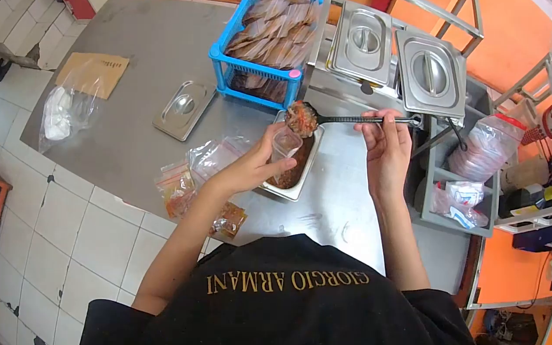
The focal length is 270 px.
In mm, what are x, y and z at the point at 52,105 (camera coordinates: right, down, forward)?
(-626, -172, 541)

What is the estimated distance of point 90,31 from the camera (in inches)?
28.25

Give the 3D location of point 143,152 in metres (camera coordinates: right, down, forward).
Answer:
(-0.345, -0.046, 0.637)

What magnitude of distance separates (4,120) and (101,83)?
6.667 feet

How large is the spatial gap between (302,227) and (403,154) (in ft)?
1.163

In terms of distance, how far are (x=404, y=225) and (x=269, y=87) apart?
1.546ft

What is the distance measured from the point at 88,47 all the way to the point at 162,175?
1.982 ft

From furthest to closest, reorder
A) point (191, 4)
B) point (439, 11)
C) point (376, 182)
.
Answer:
point (191, 4)
point (439, 11)
point (376, 182)

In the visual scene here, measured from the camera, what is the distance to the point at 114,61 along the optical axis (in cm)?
67.1

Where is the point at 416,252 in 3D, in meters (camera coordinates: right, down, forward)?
(0.214, 0.126, 0.354)

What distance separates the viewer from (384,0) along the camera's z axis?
134.5 cm

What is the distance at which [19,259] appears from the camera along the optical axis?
1.140 meters

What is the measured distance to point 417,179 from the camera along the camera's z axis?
65.1cm

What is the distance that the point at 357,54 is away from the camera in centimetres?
46.0

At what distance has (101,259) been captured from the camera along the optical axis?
51.37 inches

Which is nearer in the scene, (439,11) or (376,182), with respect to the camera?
(376,182)

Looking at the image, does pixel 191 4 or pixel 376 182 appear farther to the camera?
pixel 191 4

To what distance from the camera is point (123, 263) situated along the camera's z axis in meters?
1.321

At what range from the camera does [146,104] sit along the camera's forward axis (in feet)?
2.195

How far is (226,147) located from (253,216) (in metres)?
0.185

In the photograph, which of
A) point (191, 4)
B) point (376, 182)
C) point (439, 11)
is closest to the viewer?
point (376, 182)

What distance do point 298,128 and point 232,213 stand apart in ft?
1.053
